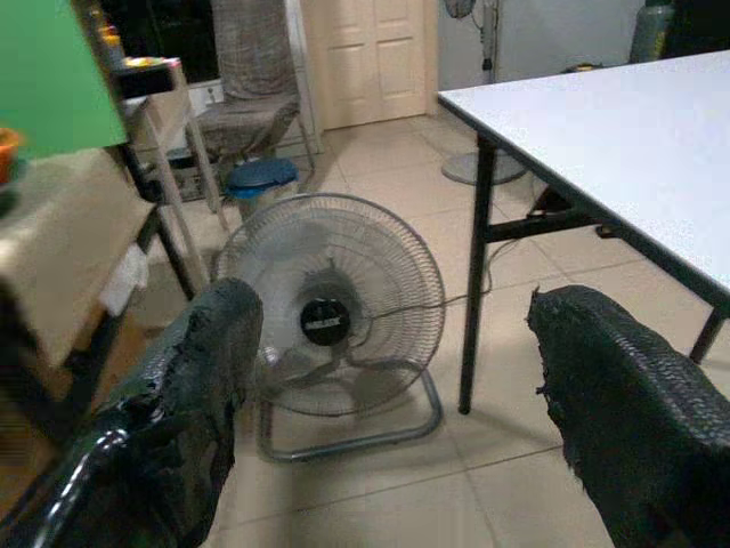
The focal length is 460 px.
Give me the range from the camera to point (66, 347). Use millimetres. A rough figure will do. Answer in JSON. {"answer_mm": 462}
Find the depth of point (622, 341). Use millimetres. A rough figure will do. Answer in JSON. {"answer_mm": 71}
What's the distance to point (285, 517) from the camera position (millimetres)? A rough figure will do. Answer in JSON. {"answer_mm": 854}
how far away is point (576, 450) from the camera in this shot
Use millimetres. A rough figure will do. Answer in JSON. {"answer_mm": 85}
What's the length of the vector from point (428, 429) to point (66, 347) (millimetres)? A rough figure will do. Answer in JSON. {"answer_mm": 696}
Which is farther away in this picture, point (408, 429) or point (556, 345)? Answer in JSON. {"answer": "point (408, 429)"}
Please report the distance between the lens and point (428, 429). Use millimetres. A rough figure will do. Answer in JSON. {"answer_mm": 951}
